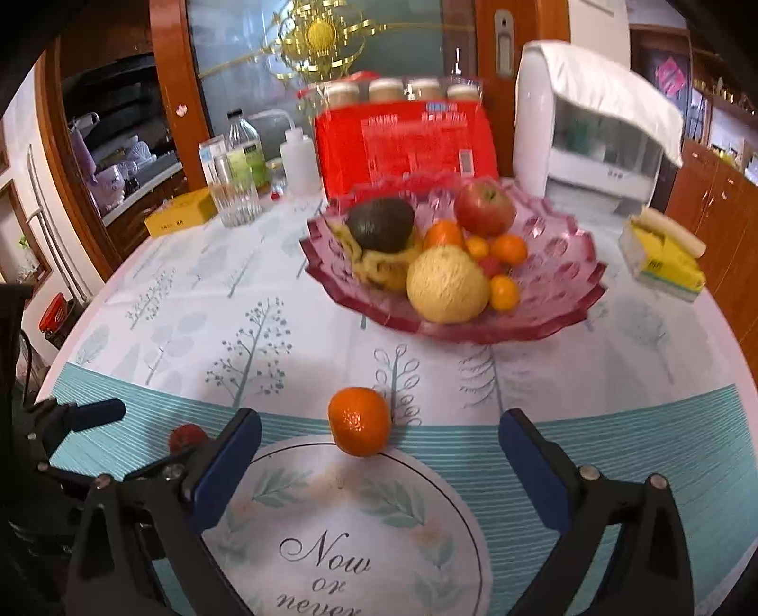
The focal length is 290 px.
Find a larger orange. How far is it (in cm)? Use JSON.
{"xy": [359, 413], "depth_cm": 15.9}
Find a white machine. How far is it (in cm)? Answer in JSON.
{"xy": [591, 165], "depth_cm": 28.5}
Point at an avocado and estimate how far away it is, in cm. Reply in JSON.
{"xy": [380, 225], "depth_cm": 23.9}
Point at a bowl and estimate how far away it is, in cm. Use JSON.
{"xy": [562, 272], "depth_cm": 22.7}
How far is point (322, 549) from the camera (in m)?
0.137
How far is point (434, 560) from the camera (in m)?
0.128
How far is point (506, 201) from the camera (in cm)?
25.6
